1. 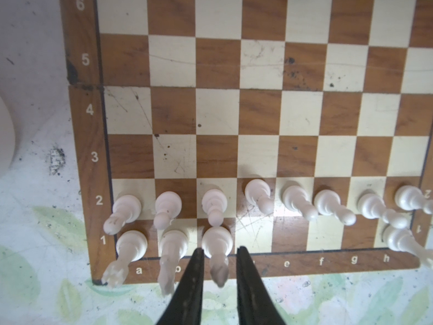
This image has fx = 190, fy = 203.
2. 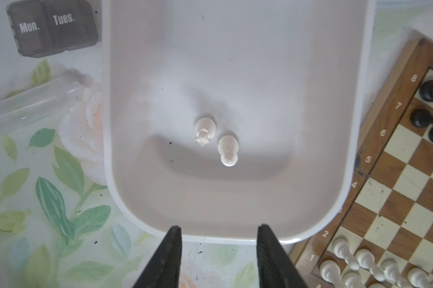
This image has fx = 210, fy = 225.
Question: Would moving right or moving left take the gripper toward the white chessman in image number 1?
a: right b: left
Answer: b

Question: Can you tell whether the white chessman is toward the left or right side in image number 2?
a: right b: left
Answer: a

